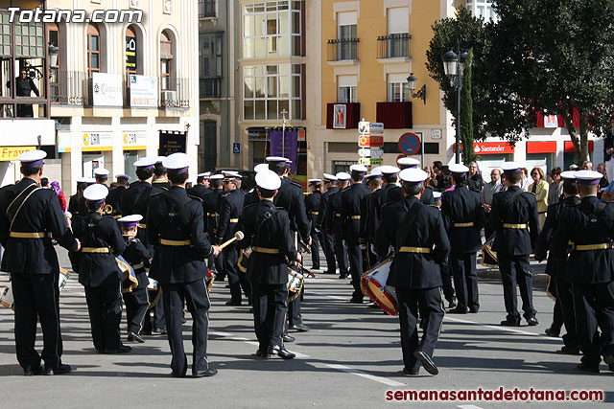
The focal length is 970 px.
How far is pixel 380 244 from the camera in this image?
34.3 ft

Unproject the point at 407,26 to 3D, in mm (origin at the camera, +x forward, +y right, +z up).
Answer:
(45531, 4689, 8345)

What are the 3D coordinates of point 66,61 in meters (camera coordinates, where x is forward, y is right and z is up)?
(35.91, -8.86, 5.27)

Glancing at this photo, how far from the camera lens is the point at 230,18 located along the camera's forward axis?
2052 inches

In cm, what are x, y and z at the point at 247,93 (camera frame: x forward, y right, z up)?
(5178, -319, 592)

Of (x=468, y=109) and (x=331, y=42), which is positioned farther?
(x=331, y=42)

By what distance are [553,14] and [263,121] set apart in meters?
19.0

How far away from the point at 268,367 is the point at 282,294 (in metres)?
0.81

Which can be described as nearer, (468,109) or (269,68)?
(468,109)

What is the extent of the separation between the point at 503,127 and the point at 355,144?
418 inches

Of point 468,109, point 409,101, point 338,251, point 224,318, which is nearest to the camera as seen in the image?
point 224,318

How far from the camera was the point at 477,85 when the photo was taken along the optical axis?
37.9m

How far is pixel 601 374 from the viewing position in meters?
9.22

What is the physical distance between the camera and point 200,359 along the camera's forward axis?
30.0 ft

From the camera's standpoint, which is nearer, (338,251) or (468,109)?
(338,251)

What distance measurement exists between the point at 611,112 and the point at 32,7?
22.3 m

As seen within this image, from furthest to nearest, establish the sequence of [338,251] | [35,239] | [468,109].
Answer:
[468,109] > [338,251] > [35,239]

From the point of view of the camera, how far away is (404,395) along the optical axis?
332 inches

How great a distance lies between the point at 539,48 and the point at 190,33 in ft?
48.1

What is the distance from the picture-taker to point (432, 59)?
3984 cm

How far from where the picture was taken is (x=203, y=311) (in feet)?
30.7

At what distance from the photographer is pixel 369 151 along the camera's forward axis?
86.4ft

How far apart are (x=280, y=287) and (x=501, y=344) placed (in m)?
2.68
